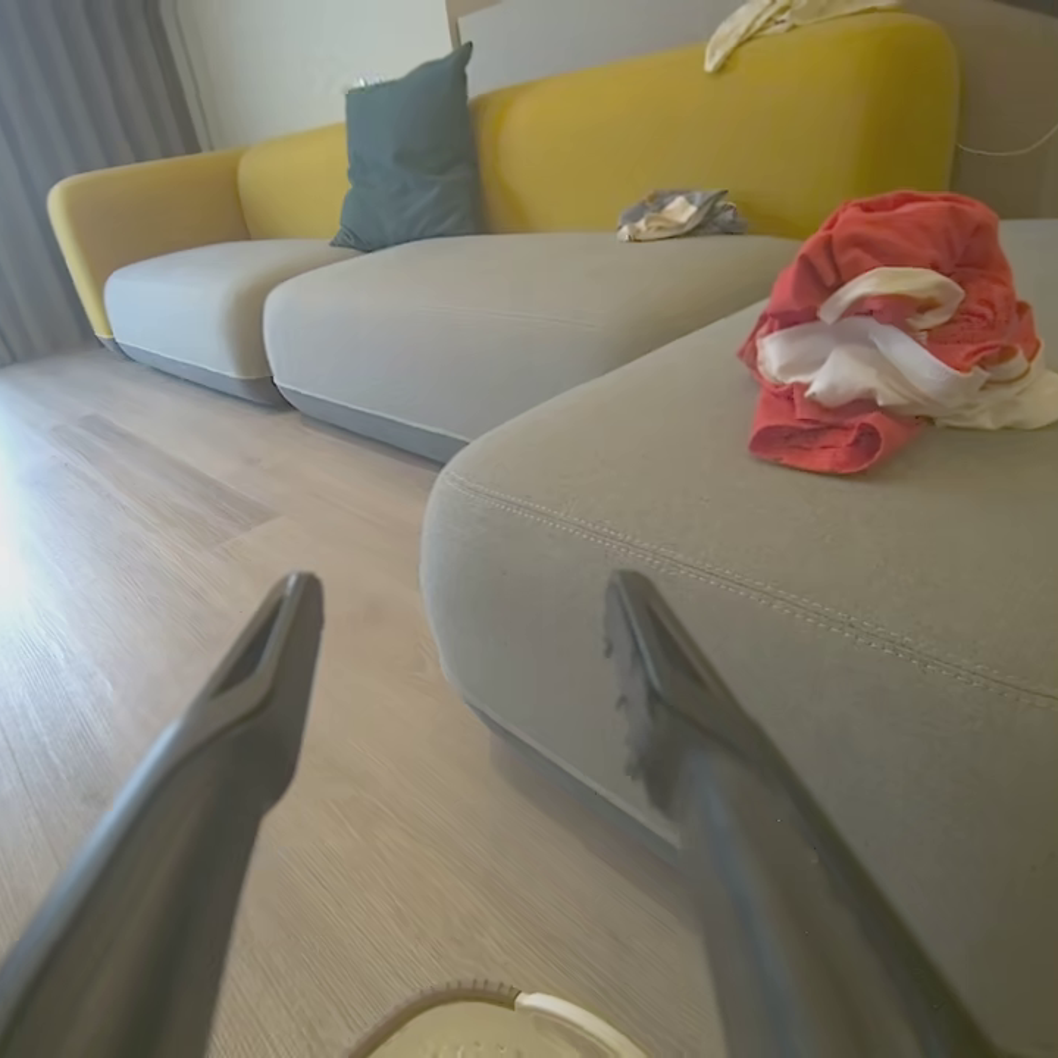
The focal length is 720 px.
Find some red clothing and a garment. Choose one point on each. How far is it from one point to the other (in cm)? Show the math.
Red clothing: at (904, 229), depth ≈ 43.2 cm
Garment: at (891, 343), depth ≈ 43.5 cm
Offset across the image ≈ 6.9 cm
Depth offset = 43.5 − 43.2 = 0.3 cm
Straight-line distance = √(offset across the image² + depth offset²) = √(6.9² + 0.3²) = 6.9 cm
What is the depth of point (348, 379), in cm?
143.1
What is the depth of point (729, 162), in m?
1.23
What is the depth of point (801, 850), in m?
0.06
